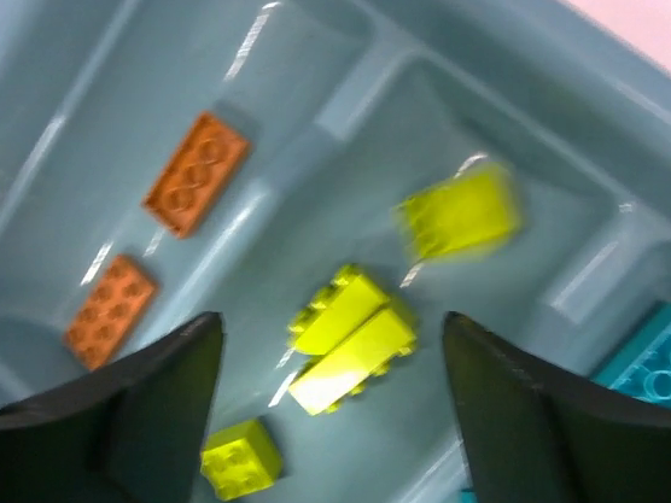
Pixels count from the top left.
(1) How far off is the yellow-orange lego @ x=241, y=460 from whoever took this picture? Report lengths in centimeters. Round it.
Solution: Looks like 25 centimeters.
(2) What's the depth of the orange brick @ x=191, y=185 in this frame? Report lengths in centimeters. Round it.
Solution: I'd estimate 25 centimeters.
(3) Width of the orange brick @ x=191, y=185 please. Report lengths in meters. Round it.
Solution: 0.03 meters or so.
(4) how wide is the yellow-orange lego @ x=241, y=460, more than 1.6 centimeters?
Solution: yes
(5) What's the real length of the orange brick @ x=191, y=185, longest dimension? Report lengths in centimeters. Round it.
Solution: Around 6 centimeters, longest side.
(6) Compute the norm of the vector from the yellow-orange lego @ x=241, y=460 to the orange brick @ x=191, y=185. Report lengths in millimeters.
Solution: It's about 148 millimeters.
